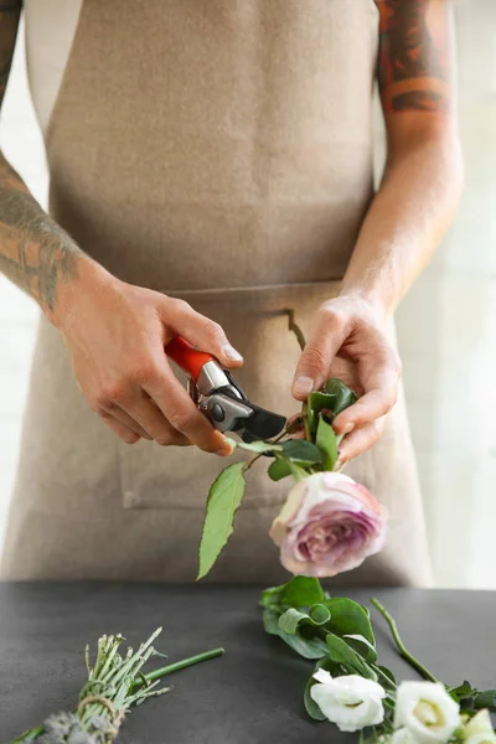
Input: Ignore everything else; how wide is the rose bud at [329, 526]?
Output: ~3.2 inches.
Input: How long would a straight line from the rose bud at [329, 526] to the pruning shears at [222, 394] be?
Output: ~7.4 inches.
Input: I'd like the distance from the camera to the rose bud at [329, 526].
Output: ~39.5 inches.
